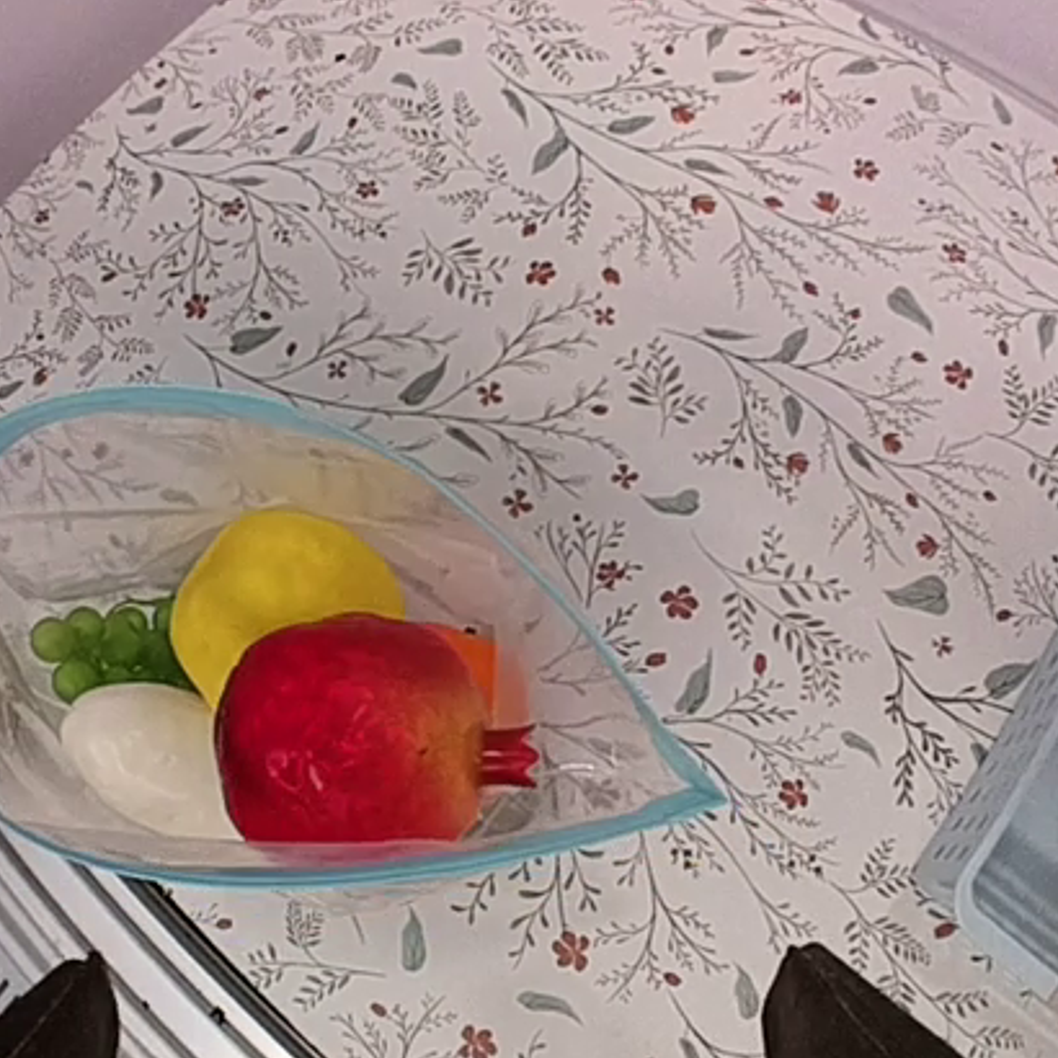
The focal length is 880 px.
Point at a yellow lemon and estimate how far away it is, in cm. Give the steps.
Position in the image: (279, 568)
Edge pixels: (172, 638), (367, 545)
Span in pixels = sqrt((367 - 172)^2 + (638 - 545)^2) = 216 px
Physical span ≈ 6.9 cm
Depth = focal length * physical span / span in pixels = 880 * 6.9 / 216 = 28.1 cm
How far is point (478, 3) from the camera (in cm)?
54.3
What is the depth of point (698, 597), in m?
0.401
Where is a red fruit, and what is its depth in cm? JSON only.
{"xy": [354, 736], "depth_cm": 19.9}
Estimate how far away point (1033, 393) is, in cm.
38.9
